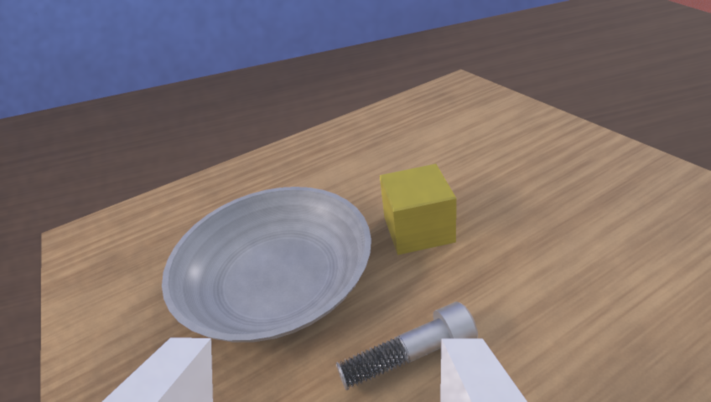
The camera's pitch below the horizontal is 38 degrees.
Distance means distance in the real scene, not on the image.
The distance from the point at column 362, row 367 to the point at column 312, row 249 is 8.5 cm.
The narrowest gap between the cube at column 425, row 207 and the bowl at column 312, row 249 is 1.3 cm.
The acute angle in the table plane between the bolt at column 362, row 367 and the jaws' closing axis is 22 degrees.
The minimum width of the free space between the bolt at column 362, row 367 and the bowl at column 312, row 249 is 1.9 cm.
